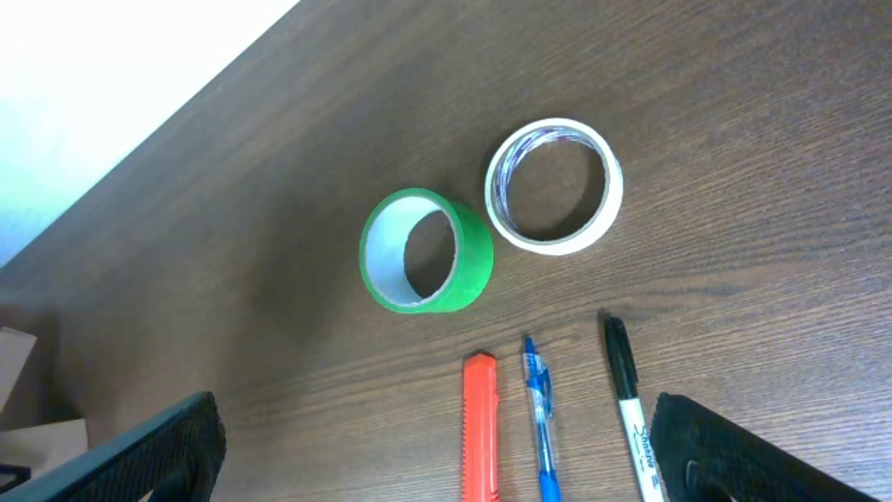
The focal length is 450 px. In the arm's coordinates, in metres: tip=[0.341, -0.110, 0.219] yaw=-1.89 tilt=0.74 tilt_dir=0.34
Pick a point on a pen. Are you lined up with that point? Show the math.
Pen: at (620, 360)
Where the gripper would land, going straight down: (613, 344)
Error right in the image ≈ 0.004 m
Error up in the image ≈ -0.010 m
Image right, in the arm's axes = (cos(yaw), sin(yaw)) = (cos(-1.89), sin(-1.89)) = (-0.314, -0.949)
Image up, in the arm's axes = (-sin(yaw), cos(yaw)) = (0.949, -0.314)
Move = error right × image right + error up × image up = 0.004 × (-0.314, -0.949) + (-0.010) × (0.949, -0.314) = (-0.011, -0.001) m
Goal = tip + move = (0.341, -0.110) + (-0.011, -0.001) = (0.330, -0.111) m
Distance to move = √((-0.011)² + (-0.001)²) = 0.011 m
Lined up (within 0.02 m)? 0.011 < 0.02, so yes
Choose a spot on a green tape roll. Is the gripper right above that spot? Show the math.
Green tape roll: at (413, 202)
Where the gripper would land, going straight down: (613, 344)
Error right in the image ≈ -0.134 m
Error up in the image ≈ 0.100 m
Image right, in the arm's axes = (cos(yaw), sin(yaw)) = (cos(-1.89), sin(-1.89)) = (-0.314, -0.949)
Image up, in the arm's axes = (-sin(yaw), cos(yaw)) = (0.949, -0.314)
Move = error right × image right + error up × image up = -0.134 × (-0.314, -0.949) + 0.100 × (0.949, -0.314) = (0.137, 0.096) m
Goal = tip + move = (0.341, -0.110) + (0.137, 0.096) = (0.478, -0.014) m
Distance to move = √(0.137² + 0.096²) = 0.167 m
Lined up (within 0.02 m)? 0.167 ≥ 0.02, so no
